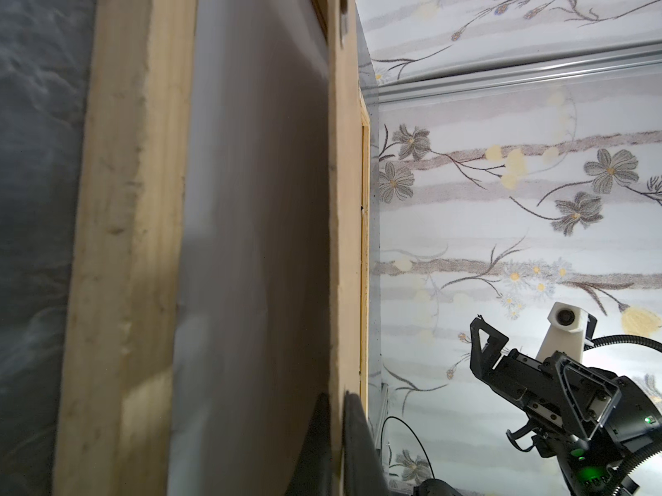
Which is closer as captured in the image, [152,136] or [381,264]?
[152,136]

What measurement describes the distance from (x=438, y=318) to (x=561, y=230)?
342 mm

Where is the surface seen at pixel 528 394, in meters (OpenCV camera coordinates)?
(0.240, 0.166, 0.329)

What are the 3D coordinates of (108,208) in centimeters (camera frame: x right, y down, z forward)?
(-5.4, -0.9, 6.9)

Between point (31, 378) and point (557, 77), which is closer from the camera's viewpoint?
point (31, 378)

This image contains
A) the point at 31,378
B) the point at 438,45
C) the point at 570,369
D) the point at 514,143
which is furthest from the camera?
the point at 514,143

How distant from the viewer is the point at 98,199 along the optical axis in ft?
0.230

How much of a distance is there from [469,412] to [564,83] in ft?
2.547

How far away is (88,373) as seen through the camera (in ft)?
0.222

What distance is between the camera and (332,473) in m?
0.063

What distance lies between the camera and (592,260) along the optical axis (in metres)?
0.612

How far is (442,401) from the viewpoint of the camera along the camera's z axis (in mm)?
730

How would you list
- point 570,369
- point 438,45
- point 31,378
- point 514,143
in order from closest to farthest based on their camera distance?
point 31,378, point 570,369, point 438,45, point 514,143

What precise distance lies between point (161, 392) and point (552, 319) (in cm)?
45.0

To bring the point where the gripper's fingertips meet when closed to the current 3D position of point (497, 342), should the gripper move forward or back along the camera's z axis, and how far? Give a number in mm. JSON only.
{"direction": "forward", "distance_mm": 276}

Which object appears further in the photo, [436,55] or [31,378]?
[436,55]

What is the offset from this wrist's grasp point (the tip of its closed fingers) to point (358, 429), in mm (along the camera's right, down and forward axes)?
(5, -5, -21)

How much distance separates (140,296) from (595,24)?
0.814 meters

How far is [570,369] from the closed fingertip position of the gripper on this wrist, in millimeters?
303

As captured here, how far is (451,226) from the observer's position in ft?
2.282

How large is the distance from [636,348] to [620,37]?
2.040 ft

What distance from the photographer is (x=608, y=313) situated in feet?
1.999

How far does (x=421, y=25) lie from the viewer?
1.668 feet

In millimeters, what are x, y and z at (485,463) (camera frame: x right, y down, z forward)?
(401, 521, 708)

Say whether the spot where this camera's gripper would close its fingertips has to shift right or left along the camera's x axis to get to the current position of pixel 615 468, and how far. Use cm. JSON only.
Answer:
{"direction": "right", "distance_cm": 33.8}

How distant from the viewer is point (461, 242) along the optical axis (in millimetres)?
691
